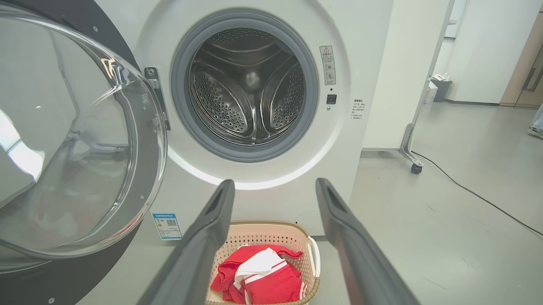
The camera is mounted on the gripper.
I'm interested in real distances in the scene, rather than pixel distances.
(1) Please give distance of point [311, 26] from point [296, 137].
Solution: Straight line: 23.6 centimeters.
(2) What depth would a depth sensor at the camera report for point [472, 84]?
Solution: The depth is 222.7 centimeters.
(3) How far away from the viewer does point [364, 217] sit?
Solution: 85.3 centimeters or so.
